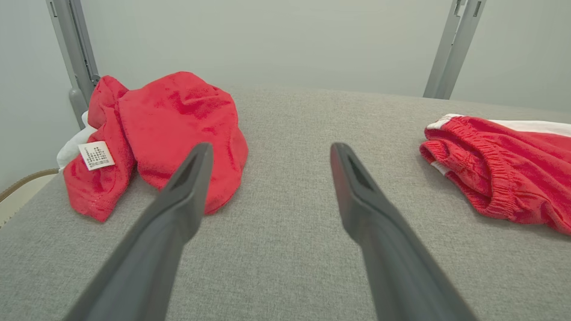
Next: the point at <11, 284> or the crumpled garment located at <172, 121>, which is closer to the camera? the point at <11, 284>
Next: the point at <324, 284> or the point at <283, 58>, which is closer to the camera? the point at <324, 284>
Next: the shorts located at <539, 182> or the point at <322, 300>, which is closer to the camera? the point at <322, 300>
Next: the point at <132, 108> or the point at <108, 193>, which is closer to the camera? the point at <108, 193>
